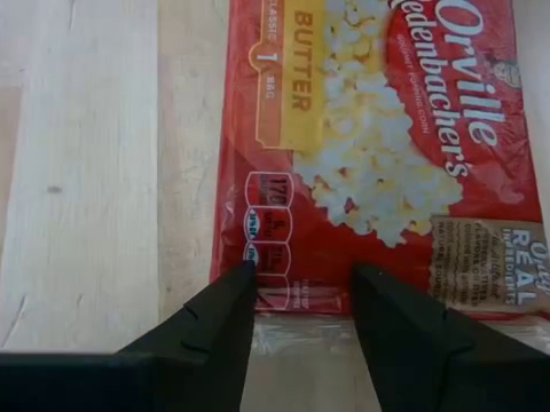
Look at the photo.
**Question:** How much distance lies between the surface at (x=260, y=203) and the surface at (x=69, y=269), point to point?
**Answer:** 0.057 meters

**Question:** What's the range from the camera to the surface at (x=330, y=323)?
**Answer:** 0.102 meters

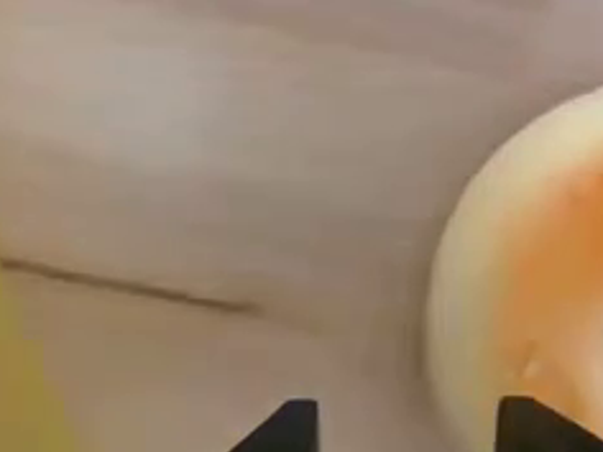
**Question:** How much distance lies between the surface at (x=433, y=52) and the surface at (x=425, y=126), point to point?
**Answer:** 0.013 meters

**Question:** What's the range from the camera to the surface at (x=433, y=52)?
**Answer:** 0.152 meters

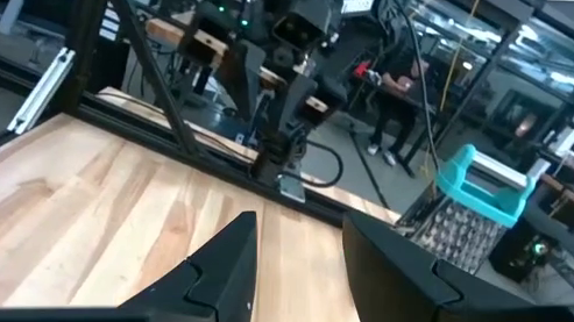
**Question:** How much distance lies between the surface at (x=553, y=107) and the surface at (x=361, y=106), point to point?
**Answer:** 2.287 meters

**Question:** What's the range from the camera to the surface at (x=551, y=252)?
**Answer:** 3.201 meters

